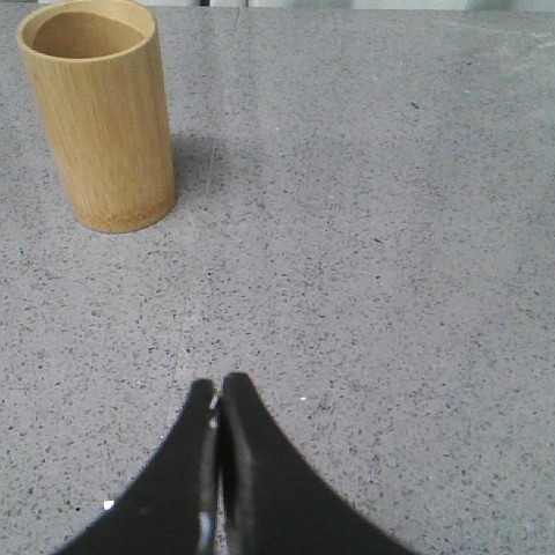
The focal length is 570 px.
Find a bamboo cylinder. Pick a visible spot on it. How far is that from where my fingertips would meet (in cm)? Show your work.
Where the fingertips would meet: at (231, 420), depth ≈ 11.7 cm
Bamboo cylinder: at (121, 81), depth ≈ 31.4 cm
Ahead = object depth - fingertip depth = 31.4 - 11.7 = 19.7 cm
Right of the fingertips ≈ -5.5 cm
Down from the fingertips ≈ -13.2 cm
Straight-line distance = √(ahead² + right² + down²) = √(19.7² + (-5.5)² + (-13.2)²) = 24.3 cm
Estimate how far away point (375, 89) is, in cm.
51.7
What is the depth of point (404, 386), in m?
0.31
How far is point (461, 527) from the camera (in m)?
0.26
